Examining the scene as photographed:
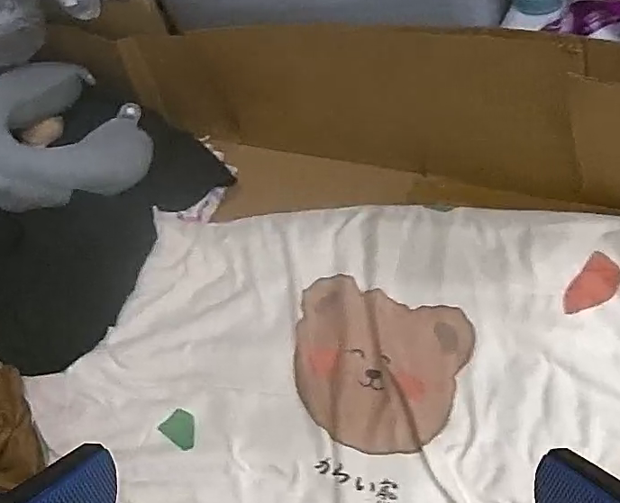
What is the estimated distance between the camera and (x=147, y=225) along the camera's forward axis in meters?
0.836

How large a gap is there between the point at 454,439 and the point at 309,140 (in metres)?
0.471

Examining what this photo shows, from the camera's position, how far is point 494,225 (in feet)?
2.431

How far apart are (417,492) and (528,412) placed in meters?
0.128

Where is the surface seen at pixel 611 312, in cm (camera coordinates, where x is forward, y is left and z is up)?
(62.2, -30.1, -5.9)

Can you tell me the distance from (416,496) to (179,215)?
49.2cm

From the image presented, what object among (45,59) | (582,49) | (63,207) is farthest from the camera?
(45,59)

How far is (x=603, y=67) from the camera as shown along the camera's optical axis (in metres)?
0.590

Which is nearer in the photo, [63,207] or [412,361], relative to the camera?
[412,361]

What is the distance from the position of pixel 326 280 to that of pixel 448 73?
0.266 metres

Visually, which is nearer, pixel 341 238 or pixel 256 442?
pixel 256 442

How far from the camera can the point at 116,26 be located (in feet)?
2.861

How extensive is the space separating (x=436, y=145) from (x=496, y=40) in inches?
7.34

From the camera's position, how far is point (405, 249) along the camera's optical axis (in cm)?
75.3

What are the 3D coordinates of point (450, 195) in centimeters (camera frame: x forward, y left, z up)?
(80.8, -17.1, 6.9)

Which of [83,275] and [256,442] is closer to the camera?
[256,442]

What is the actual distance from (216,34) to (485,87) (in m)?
0.349

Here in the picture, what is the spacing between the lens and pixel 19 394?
0.755 meters

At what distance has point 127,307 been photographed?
2.652ft

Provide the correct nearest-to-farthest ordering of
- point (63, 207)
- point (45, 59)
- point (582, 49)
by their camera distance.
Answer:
point (582, 49), point (63, 207), point (45, 59)

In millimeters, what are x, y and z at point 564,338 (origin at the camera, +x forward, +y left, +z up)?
(621, -249, -84)

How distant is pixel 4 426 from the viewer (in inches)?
27.70

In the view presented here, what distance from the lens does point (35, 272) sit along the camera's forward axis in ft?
2.684
